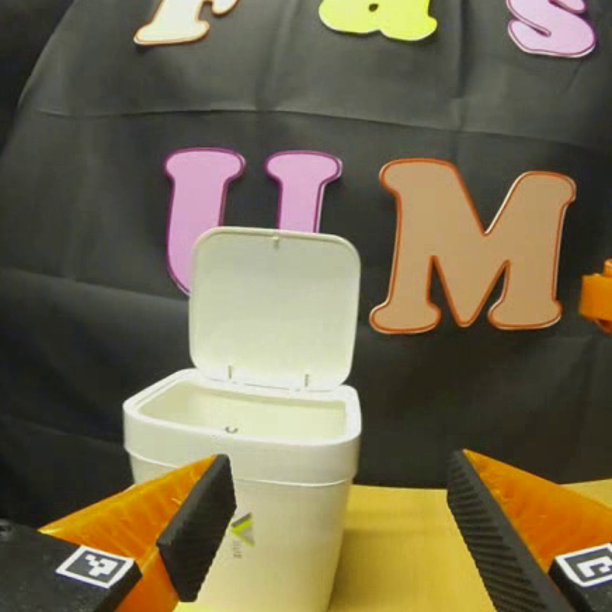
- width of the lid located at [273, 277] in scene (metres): 0.19
